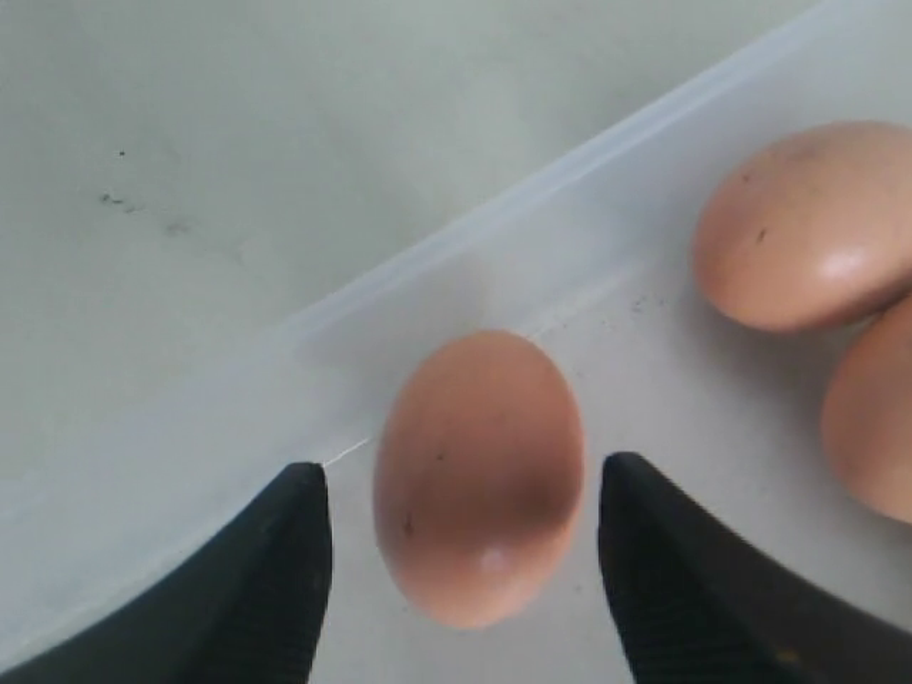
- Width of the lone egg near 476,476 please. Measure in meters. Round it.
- My estimate is 0.04 meters.
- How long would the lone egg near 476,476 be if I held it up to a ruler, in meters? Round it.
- I make the lone egg near 476,476 about 0.06 meters.
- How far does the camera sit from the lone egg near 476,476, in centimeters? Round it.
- I'd say 12 centimeters.
